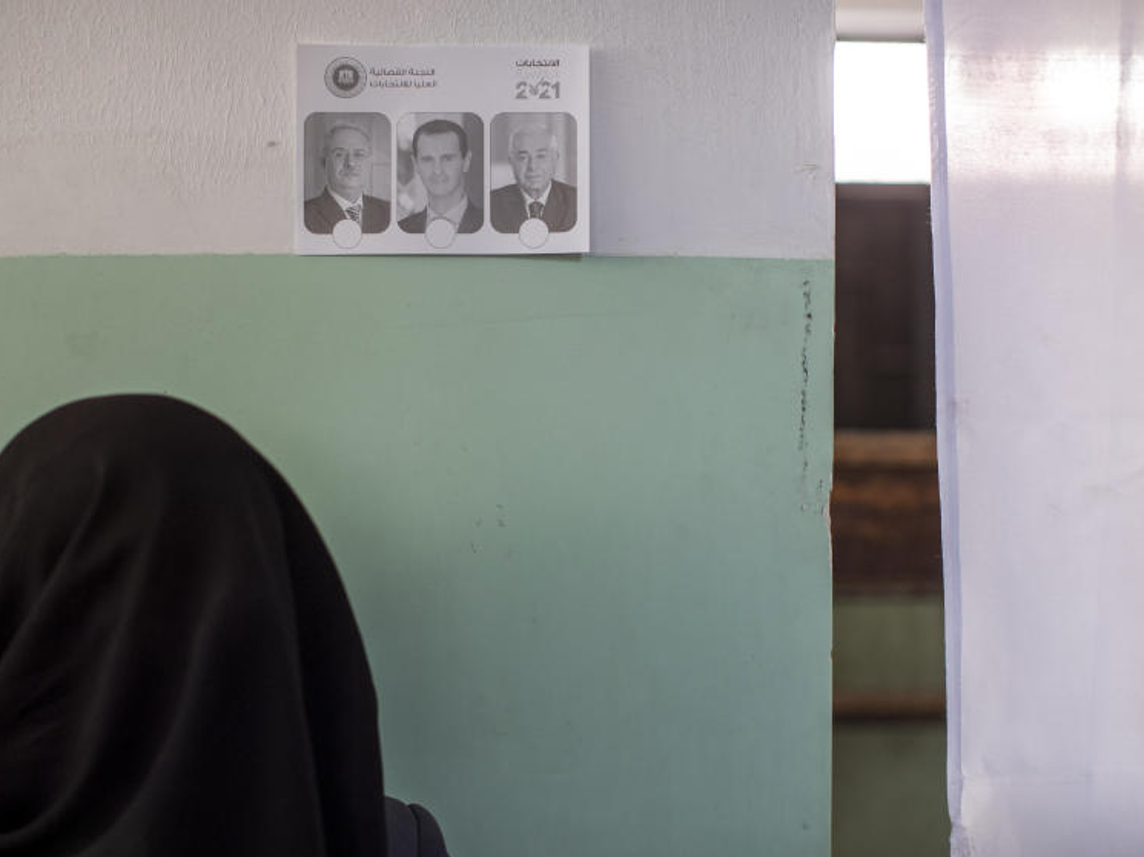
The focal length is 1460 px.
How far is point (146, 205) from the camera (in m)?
1.098
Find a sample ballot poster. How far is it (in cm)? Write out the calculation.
Location: (443, 149)
Opposite edges: (298, 149), (590, 143)
Size in the image = √((590 − 298)² + (149 − 143)²) = 292 px
True size ≈ 22.0 cm
Depth = focal length × true size / size in the image = 1460 × 22.0 / 292 = 110.0 cm
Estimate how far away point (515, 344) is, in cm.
111.1
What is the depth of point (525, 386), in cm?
111.3
